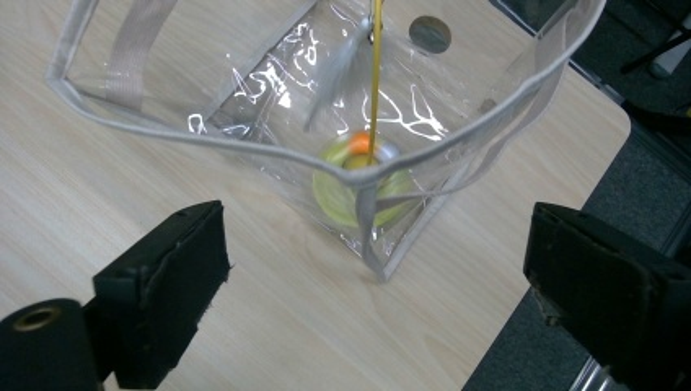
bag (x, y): (x=246, y=74)
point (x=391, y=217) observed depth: 36 cm
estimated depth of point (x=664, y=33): 118 cm
